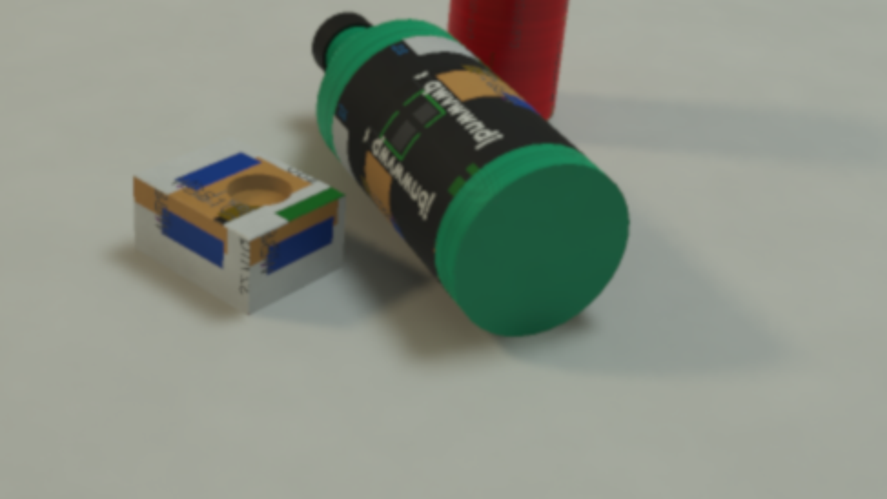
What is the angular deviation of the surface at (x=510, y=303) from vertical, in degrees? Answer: 0 degrees.
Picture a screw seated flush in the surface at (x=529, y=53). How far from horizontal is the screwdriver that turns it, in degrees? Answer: 0 degrees.
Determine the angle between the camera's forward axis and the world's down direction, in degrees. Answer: 59 degrees.
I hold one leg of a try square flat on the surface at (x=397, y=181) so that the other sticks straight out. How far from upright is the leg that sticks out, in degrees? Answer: 79 degrees.
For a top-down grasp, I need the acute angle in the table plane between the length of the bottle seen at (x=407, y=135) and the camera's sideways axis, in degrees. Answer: 65 degrees.
